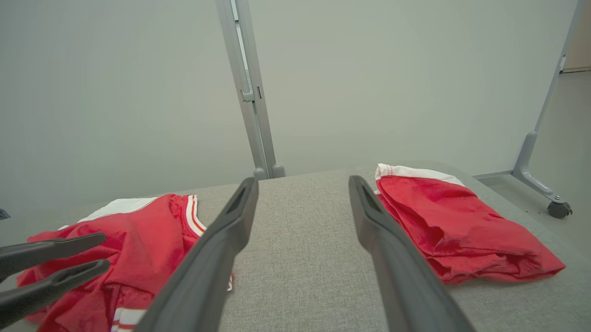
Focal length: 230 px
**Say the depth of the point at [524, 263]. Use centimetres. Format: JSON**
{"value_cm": 20.6}

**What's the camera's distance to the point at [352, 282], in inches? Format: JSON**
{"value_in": 9.4}

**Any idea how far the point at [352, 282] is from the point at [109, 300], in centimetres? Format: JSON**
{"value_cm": 22.2}

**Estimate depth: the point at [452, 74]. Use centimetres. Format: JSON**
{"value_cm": 68.8}

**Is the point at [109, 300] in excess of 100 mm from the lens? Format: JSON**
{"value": true}

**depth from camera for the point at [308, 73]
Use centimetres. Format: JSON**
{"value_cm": 66.0}

